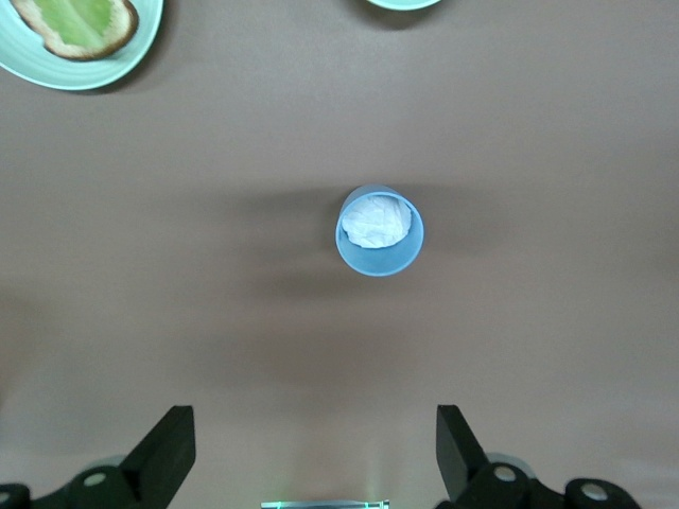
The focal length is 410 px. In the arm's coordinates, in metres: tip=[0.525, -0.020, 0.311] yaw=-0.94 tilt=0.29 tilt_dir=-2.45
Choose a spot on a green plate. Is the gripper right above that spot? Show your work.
Green plate: at (24, 57)
Going straight down, the gripper lands at: (327, 207)
Error right in the picture ≈ -0.284 m
Error up in the picture ≈ 0.158 m
Picture right, in the arm's axes = (cos(yaw), sin(yaw)) = (cos(-0.94), sin(-0.94)) = (0.590, -0.808)
Picture up, in the arm's axes = (-sin(yaw), cos(yaw)) = (0.808, 0.590)
Move = error right × picture right + error up × picture up = -0.284 × (0.590, -0.808) + 0.158 × (0.808, 0.590) = (-0.040, 0.323) m
Goal = tip + move = (0.525, -0.020) + (-0.040, 0.323) = (0.485, 0.303) m
Distance to move = √((-0.040)² + 0.323²) = 0.325 m
Lined up (within 0.02 m)? 0.325 ≥ 0.02, so no
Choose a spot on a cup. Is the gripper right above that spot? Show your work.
Cup: at (380, 262)
Going straight down, the gripper lands at: (327, 207)
Error right in the picture ≈ 0.052 m
Error up in the picture ≈ -0.038 m
Picture right, in the arm's axes = (cos(yaw), sin(yaw)) = (cos(-0.94), sin(-0.94)) = (0.590, -0.808)
Picture up, in the arm's axes = (-sin(yaw), cos(yaw)) = (0.808, 0.590)
Move = error right × picture right + error up × picture up = 0.052 × (0.590, -0.808) + (-0.038) × (0.808, 0.590) = (0.000, -0.064) m
Goal = tip + move = (0.525, -0.020) + (0.000, -0.064) = (0.525, -0.084) m
Distance to move = √(0.000² + (-0.064)²) = 0.064 m
Lined up (within 0.02 m)? 0.064 ≥ 0.02, so no
